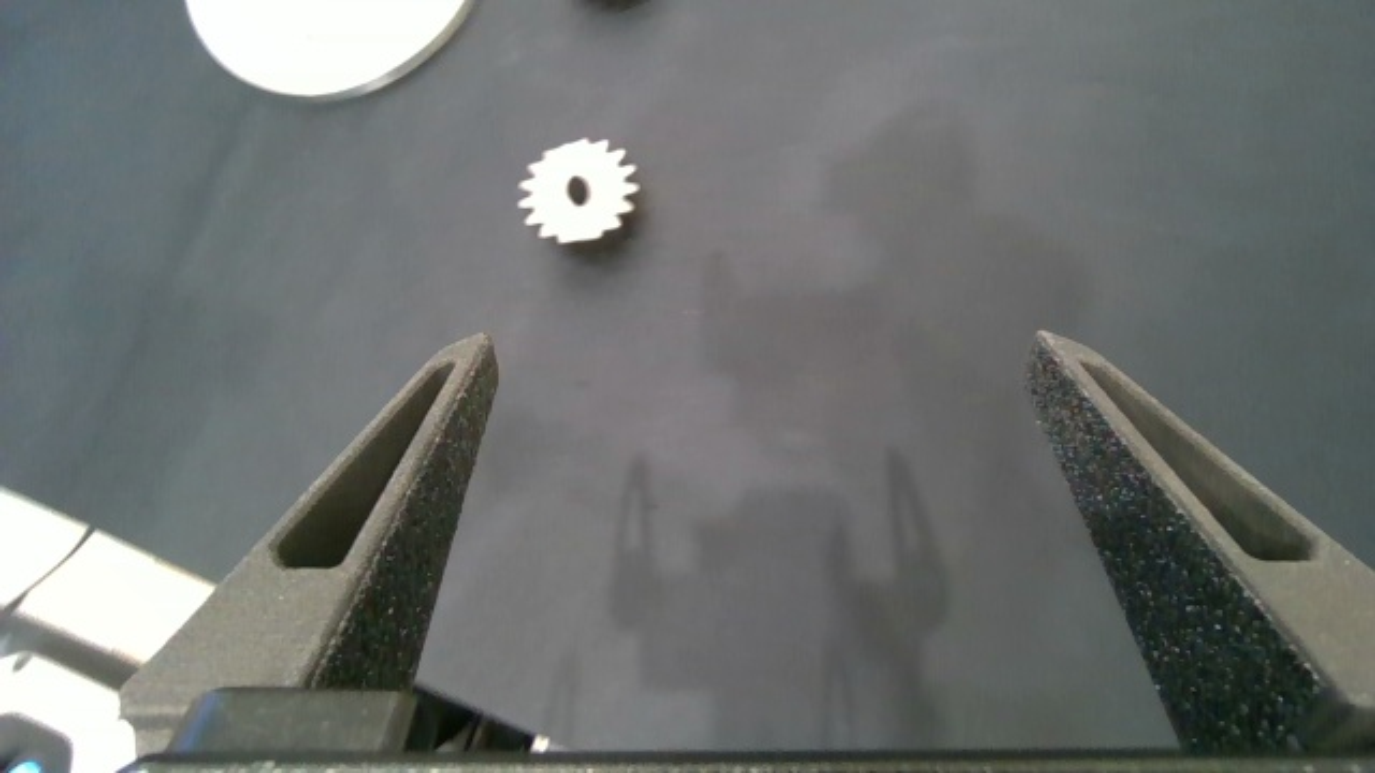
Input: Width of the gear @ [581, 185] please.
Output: roughly 4.4 centimeters
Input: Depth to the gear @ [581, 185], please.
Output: roughly 28.4 centimeters
